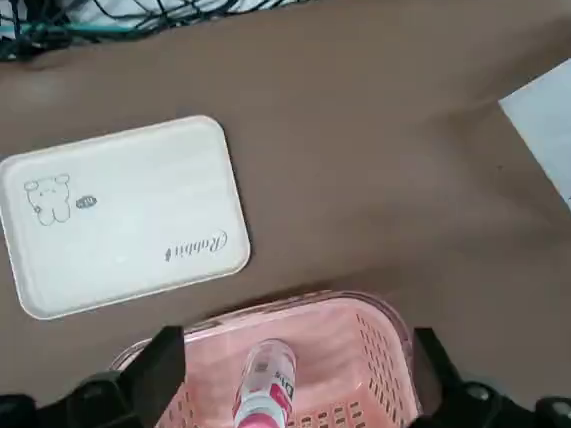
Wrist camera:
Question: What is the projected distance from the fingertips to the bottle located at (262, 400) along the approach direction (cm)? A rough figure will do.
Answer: approximately 19 cm

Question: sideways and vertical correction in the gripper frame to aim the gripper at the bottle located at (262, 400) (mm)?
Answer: left by 51 mm, down by 156 mm

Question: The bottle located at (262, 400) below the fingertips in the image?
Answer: yes

